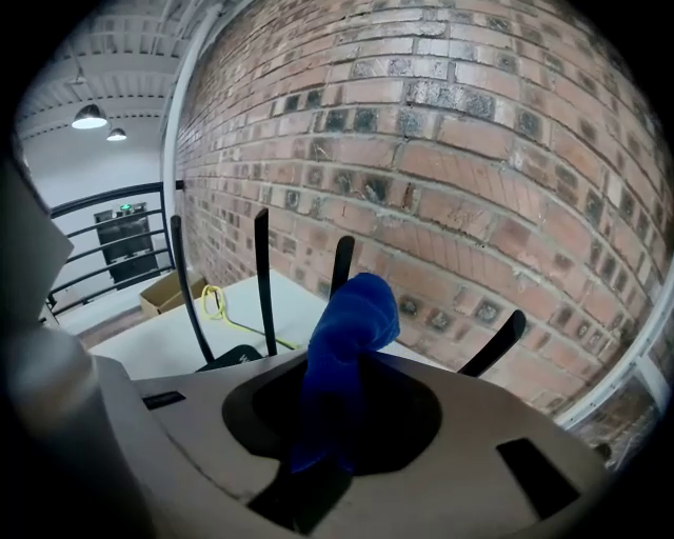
Prompt: Is point x=353, y=140 more distant from the camera than 10 cm?
[A] No [B] Yes
Response: B

Prompt: is the cloth at pixel x=353, y=317 behind point x=333, y=206 depth-wise
[A] No [B] Yes
Response: A

Prompt: Which is closer to the camera if you compare point x=422, y=279 and point x=263, y=307?
[A] point x=422, y=279 [B] point x=263, y=307
Response: B

Prompt: Estimate the distance between the camera and point x=196, y=324.
[A] 23.9 cm [B] 14.0 cm
Response: B

